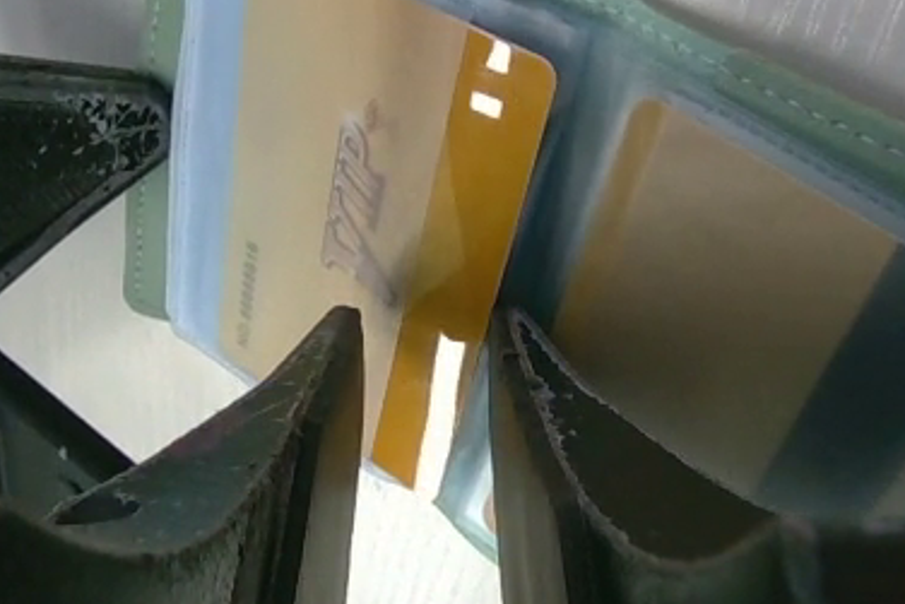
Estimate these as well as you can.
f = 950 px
**Question:** Shifting the yellow card at [388, 121] which way, right or left in the camera view, would widen the horizontal gap between it and the wallet?
**Answer:** left

**Question:** Seen from the camera, is the motion right or left when the hand shifts sideways from where the wallet is to where the yellow card at [388, 121] is?
**Answer:** left

**Question:** Tearing strips off a print of this image starting at its top, which of the wallet or the yellow card at [388, 121] is torn away first?
**Answer:** the yellow card

